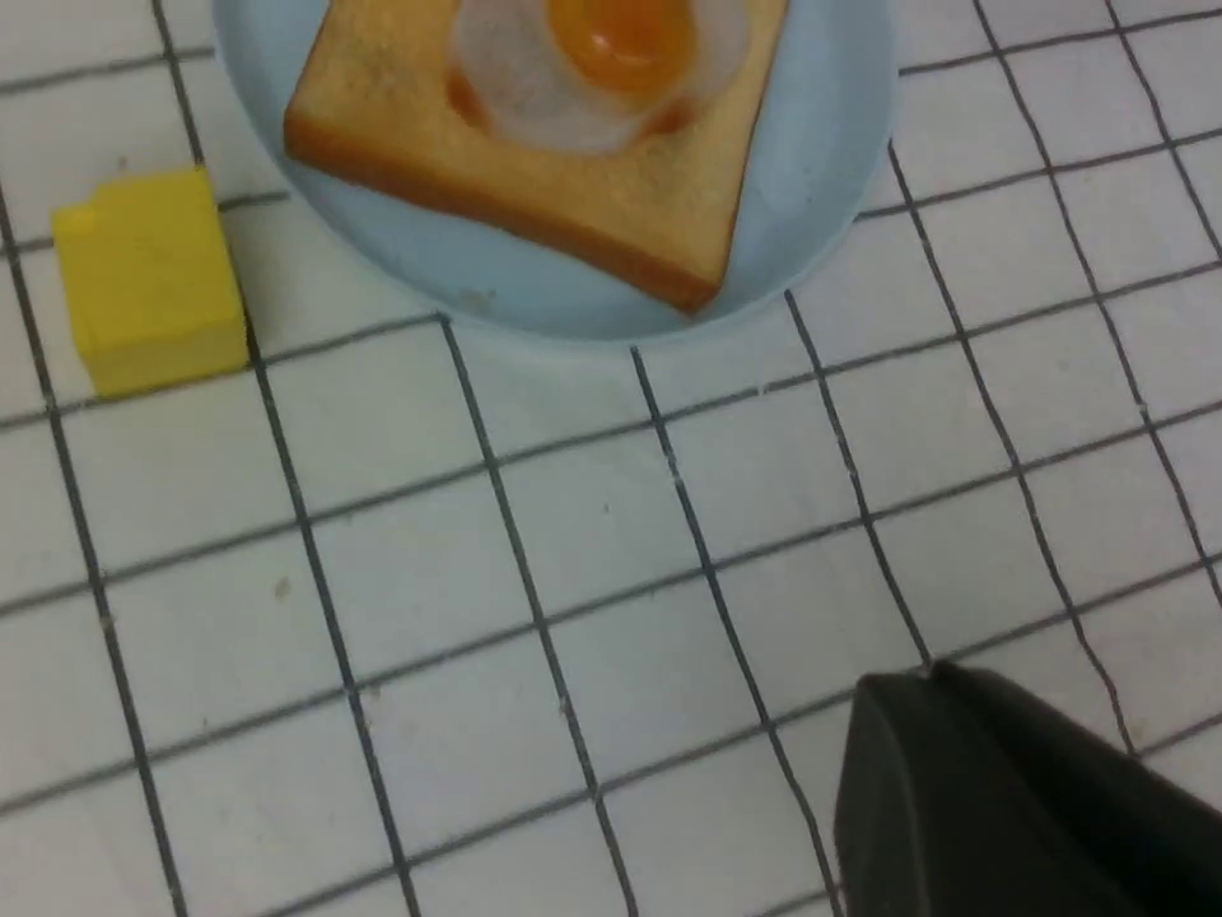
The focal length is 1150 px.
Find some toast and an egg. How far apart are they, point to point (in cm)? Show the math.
Toast: pixel (634, 208), depth: about 28.8 cm
Egg: pixel (583, 74), depth: about 28.5 cm
Offset across the image: about 3.5 cm
Depth offset = 28.8 - 28.5 = 0.3 cm
Total distance = sqrt(offset across the image^2 + depth offset^2) = sqrt(3.5^2 + 0.3^2) = 3.5 cm
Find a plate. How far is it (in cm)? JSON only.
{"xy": [493, 278], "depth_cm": 29.4}
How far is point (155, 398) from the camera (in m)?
0.273
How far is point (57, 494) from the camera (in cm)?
26.3
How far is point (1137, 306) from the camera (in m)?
0.339
